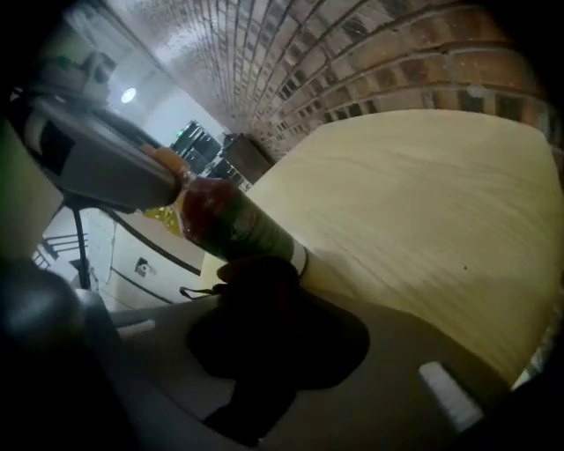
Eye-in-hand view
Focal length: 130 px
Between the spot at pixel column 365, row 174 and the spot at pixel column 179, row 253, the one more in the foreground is the spot at pixel column 365, row 174.
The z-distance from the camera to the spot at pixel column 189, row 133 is 149.8 inches.
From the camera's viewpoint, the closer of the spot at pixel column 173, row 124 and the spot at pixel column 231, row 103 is the spot at pixel column 231, row 103.
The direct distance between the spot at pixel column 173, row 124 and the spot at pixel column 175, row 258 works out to 208.2 inches.
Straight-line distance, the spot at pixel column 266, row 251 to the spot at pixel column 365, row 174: 6.1 inches.
